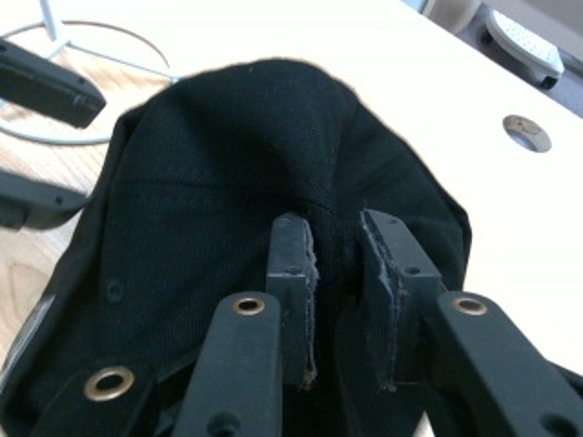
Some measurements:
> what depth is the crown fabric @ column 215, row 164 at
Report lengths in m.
0.117 m
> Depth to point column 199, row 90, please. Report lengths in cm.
12.6 cm
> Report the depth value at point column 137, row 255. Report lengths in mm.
110 mm
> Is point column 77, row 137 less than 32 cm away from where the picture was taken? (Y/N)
Y
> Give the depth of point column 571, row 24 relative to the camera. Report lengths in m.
1.106 m
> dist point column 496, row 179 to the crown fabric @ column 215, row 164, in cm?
26.9 cm
